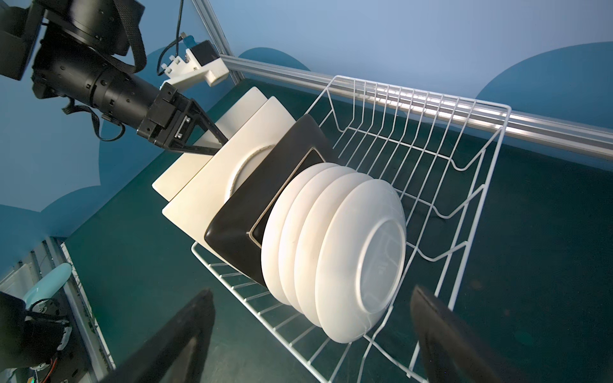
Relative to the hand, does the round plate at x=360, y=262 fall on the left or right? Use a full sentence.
Relative to the gripper, the round plate at x=360, y=262 is on the right.
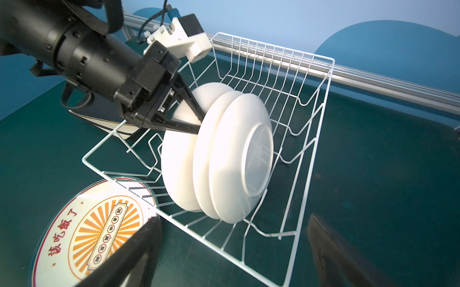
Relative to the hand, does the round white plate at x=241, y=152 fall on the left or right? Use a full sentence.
Relative to the gripper, the round white plate at x=241, y=152 is on the right.
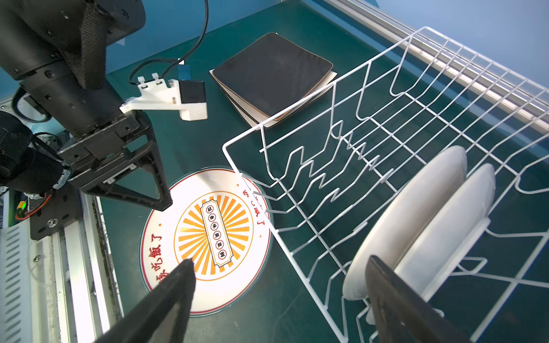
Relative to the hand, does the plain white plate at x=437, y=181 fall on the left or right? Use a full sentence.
Relative to the gripper, the plain white plate at x=437, y=181 is on the right.
